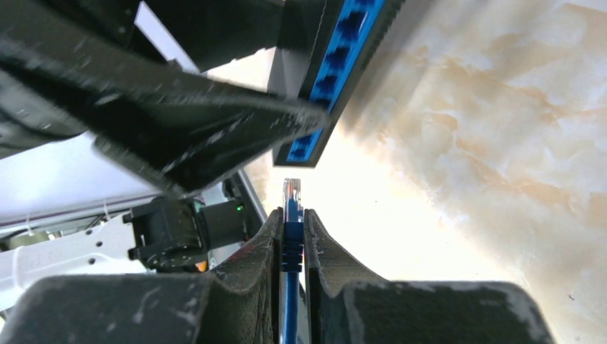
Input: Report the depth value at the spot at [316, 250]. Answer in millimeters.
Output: Looks like 93 millimeters.
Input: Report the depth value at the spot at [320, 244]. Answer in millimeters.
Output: Looks like 97 millimeters.
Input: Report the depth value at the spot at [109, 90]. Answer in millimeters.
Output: Looks like 99 millimeters.
